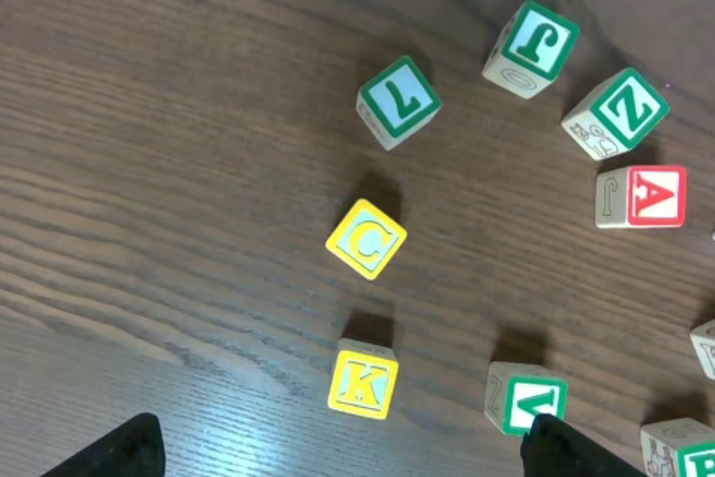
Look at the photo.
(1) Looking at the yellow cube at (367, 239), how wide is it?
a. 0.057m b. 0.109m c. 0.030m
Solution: c
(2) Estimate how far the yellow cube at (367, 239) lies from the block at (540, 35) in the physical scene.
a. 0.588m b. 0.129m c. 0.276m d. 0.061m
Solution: b
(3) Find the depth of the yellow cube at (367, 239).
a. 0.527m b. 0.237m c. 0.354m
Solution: b
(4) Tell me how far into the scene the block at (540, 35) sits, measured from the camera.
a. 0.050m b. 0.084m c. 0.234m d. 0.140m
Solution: c
